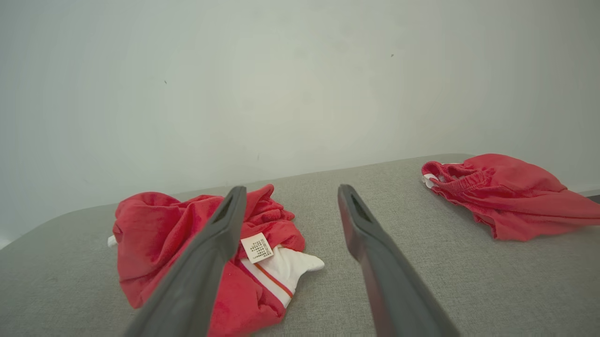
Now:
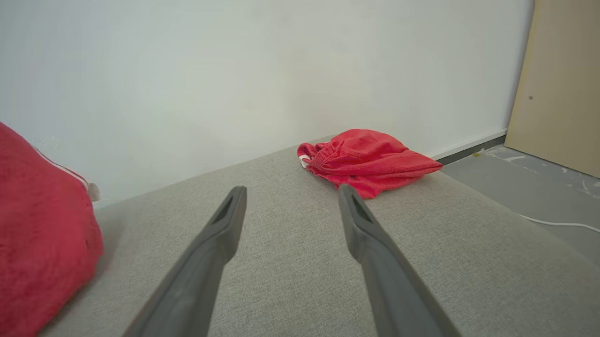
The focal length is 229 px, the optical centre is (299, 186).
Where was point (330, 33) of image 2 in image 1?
[462, 43]
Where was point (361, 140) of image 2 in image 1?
[513, 171]
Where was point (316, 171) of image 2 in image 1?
[448, 195]
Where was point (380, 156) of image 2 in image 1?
[535, 193]
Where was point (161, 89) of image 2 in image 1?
[281, 89]
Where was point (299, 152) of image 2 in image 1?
[424, 170]
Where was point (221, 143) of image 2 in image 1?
[323, 146]
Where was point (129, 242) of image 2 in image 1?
hidden
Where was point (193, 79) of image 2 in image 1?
[311, 82]
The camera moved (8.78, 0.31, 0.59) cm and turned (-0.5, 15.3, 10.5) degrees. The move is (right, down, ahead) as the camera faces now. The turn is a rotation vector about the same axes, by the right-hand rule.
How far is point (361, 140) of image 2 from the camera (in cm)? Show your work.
Match in image 1: (513, 171)
Lens distortion: too large to triangulate
Depth by eye ≈ 31.9 cm
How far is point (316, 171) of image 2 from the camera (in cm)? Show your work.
Match in image 1: (448, 195)
Lens distortion: small
Without the rotation = (448, 195) rotated by (0.5, -15.3, -10.5) degrees = (372, 173)
Parallax in x = 372 − 316 = 56 px
Pixels from centre = 372 − 299 = 73 px
Depth = (focal length × move right − pixels from centre × move ahead) / parallax = (229 × 8.78 − 73 × 0.59) / 56 = (2010.62 − 43.07) / 56 = 1967.55 / 56 = 35.1 cm
